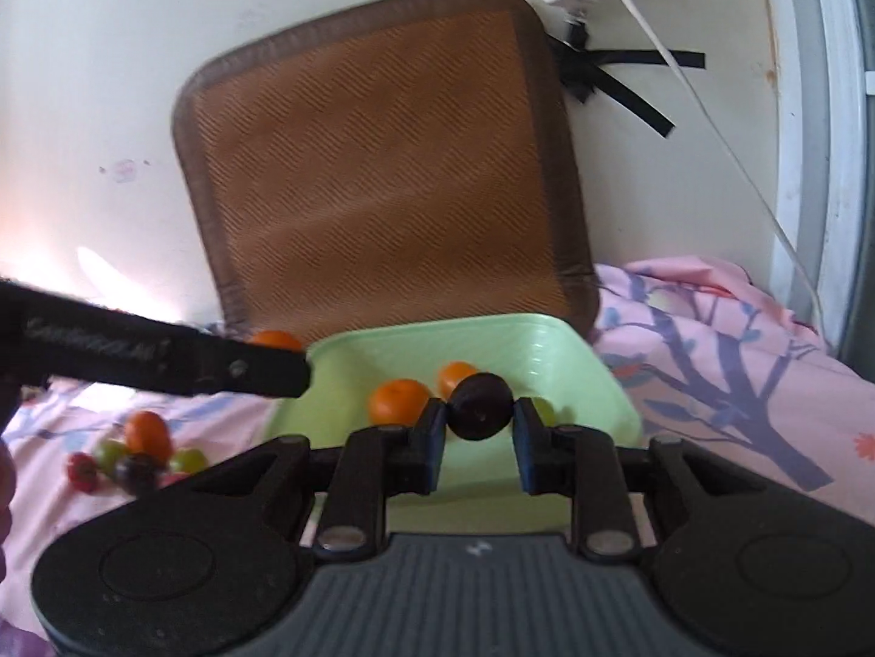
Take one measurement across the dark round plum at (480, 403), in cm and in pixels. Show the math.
True span ≈ 2.1 cm
Endpoints: (480, 373), (480, 440)
Span in the image = 440 - 373 = 67 px
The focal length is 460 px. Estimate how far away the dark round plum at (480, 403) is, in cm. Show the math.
Distance from the camera = focal length · true span / span in the image = 460 · 2.1 / 67 = 14.4 cm
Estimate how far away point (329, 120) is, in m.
0.384
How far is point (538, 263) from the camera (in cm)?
43.3
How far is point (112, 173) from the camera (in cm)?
39.4
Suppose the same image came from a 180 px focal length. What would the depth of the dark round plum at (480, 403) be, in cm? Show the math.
Distance from the camera = focal length · true span / span in the image = 180 · 2.1 / 67 = 5.6 cm
